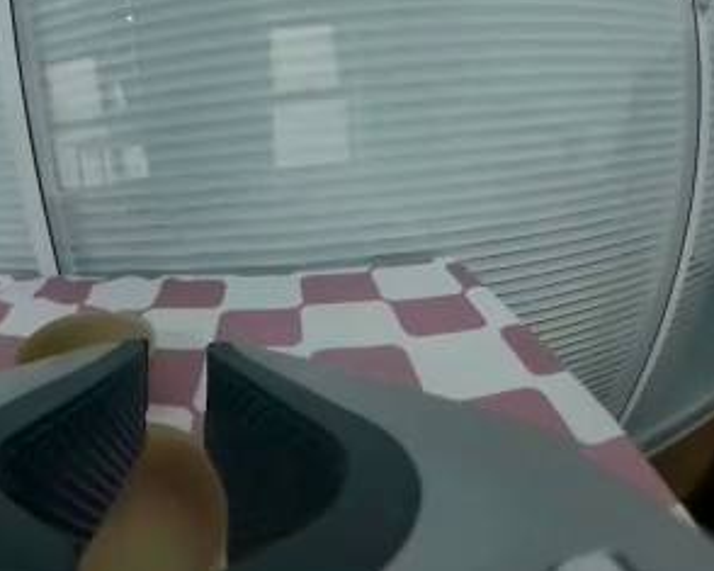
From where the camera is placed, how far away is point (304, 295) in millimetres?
420

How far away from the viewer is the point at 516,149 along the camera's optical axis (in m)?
0.49

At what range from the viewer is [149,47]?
313 millimetres

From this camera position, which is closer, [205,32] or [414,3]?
[205,32]

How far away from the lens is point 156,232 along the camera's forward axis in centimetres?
42.7

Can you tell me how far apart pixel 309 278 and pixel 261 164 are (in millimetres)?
149

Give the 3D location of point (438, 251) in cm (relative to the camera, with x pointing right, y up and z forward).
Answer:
(11.0, 4.3, 53.4)

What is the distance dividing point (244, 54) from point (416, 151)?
0.793 ft

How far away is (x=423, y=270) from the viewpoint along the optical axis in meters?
0.48

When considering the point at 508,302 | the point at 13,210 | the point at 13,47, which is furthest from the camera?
the point at 508,302

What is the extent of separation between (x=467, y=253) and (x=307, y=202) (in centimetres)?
23.8

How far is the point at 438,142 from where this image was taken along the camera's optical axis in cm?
46.1

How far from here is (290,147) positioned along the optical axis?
417 millimetres

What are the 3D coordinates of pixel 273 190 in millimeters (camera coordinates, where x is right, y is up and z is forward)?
(-98, 114, 438)

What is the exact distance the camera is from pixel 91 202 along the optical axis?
0.39 meters

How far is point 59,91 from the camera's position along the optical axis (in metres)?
0.30

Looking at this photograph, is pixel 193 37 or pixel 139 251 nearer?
pixel 193 37

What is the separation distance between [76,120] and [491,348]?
20.42 inches

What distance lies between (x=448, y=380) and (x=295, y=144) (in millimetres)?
292

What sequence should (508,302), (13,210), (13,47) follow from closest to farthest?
1. (13,47)
2. (13,210)
3. (508,302)

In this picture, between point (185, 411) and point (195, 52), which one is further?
point (195, 52)

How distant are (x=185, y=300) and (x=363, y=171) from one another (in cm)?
26.2

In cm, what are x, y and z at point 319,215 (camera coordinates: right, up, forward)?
(-4.4, 8.7, 46.8)
